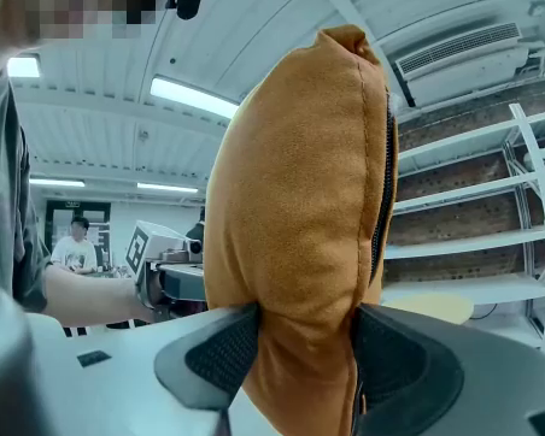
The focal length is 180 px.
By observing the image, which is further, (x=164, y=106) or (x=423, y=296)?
(x=164, y=106)

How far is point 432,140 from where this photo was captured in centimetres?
146.6

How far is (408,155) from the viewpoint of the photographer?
1.202 metres

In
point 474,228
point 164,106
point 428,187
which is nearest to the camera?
point 474,228

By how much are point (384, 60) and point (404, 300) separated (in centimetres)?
199.3

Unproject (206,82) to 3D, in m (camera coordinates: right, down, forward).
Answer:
(-0.705, -1.343, 1.592)

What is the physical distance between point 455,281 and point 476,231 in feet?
1.811

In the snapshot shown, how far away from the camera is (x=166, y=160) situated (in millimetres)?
3135

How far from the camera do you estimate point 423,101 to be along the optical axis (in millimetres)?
1364

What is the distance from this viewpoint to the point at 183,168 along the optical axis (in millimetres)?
3516

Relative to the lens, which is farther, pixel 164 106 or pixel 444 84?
pixel 164 106

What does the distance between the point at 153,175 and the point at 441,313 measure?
4.604 meters

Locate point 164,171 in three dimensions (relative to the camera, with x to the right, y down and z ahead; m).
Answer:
(-2.220, -0.928, 3.537)

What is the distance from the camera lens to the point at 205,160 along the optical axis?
10.956 feet

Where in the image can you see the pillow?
[303, 216]

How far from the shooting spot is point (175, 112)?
196.6 centimetres

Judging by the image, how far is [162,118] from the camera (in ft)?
6.140

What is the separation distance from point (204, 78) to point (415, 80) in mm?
2022
